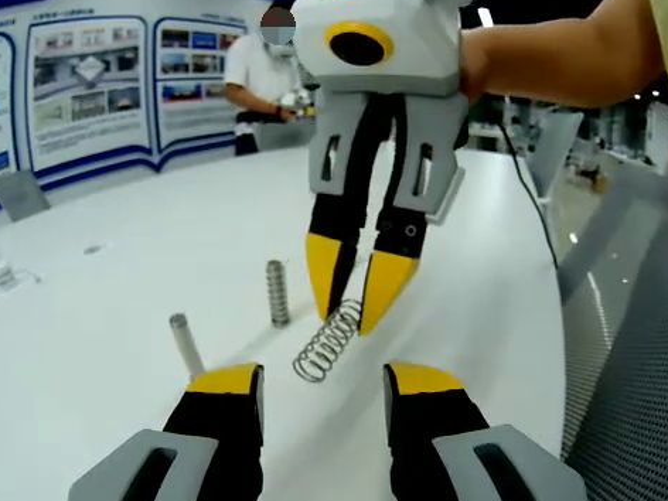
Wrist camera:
Of pixel 196,225 and pixel 344,372, the more distant from the viewpoint is pixel 196,225.
Of pixel 208,71 and pixel 140,338, the one with the larger depth is pixel 208,71.
Going straight from pixel 140,338 to pixel 196,225 covers 0.286 m.
Along the camera's viewing axis, pixel 269,384 is 0.190 m out.
Pixel 293,330 appears at a camera distance of 0.243 m.
The estimated distance from pixel 208,71 to pixel 177,229 is 2.263 m.
The camera is separated from pixel 177,229 by 0.448 m.
